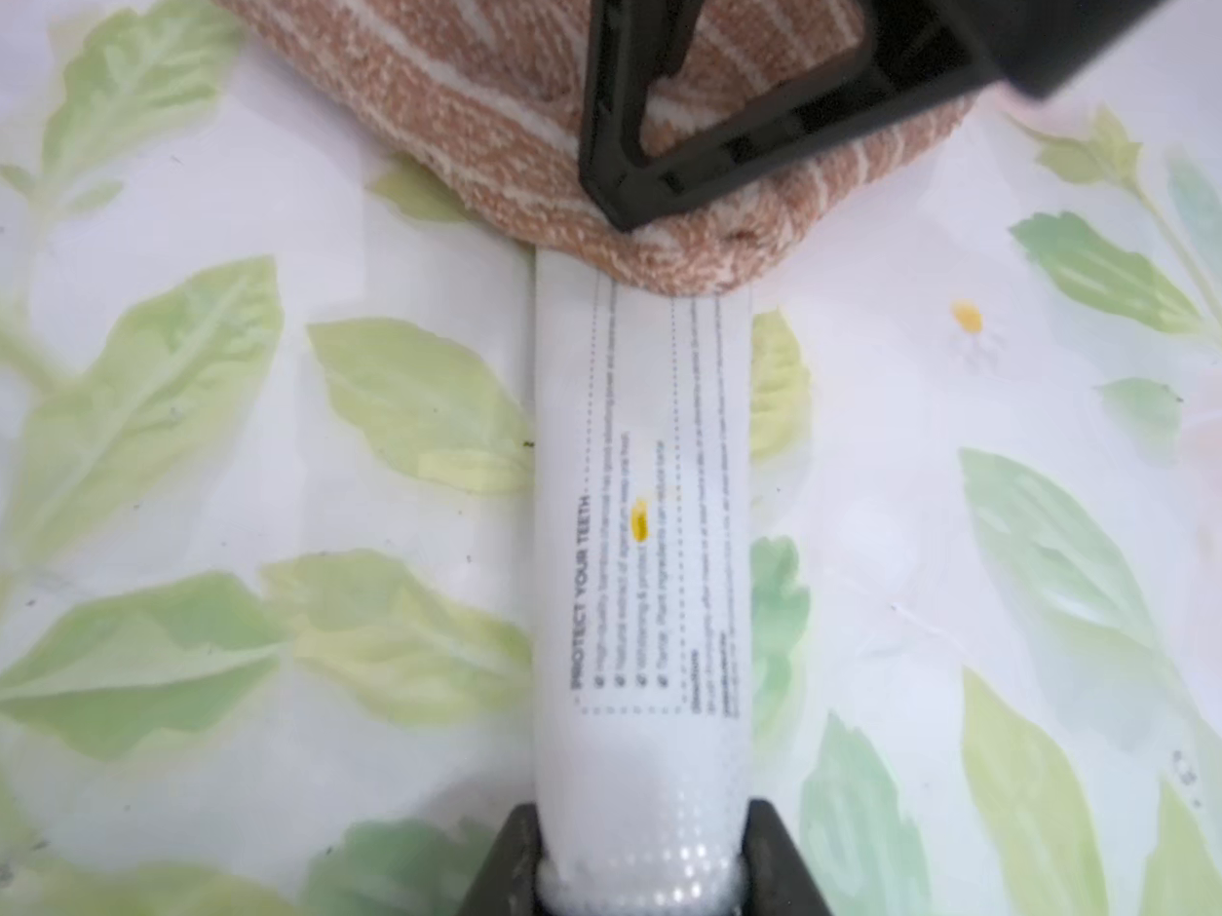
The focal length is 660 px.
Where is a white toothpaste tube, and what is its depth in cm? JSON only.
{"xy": [644, 361], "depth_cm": 12.2}
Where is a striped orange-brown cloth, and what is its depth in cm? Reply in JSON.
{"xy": [424, 8], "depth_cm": 12.7}
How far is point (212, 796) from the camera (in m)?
0.09
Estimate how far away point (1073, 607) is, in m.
0.13
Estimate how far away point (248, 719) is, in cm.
9.5
